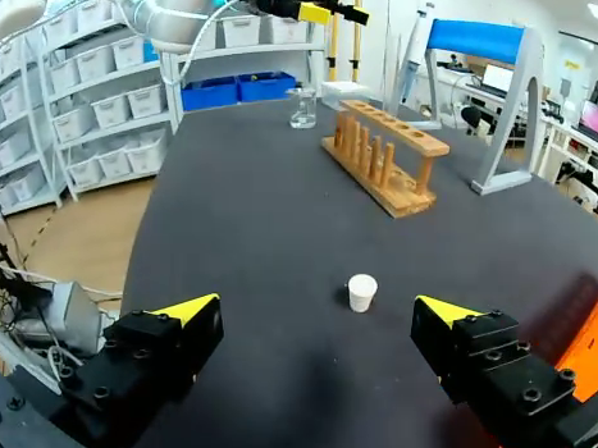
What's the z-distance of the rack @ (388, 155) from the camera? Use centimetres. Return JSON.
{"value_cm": 30}
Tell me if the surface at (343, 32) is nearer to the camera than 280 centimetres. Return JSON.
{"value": true}
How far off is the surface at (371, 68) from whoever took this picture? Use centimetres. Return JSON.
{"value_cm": 239}
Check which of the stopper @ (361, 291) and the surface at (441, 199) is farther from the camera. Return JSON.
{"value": "surface at (441, 199)"}
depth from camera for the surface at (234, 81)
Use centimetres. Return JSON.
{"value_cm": 204}
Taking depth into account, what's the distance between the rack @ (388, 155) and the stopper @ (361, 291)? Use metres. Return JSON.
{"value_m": 0.18}
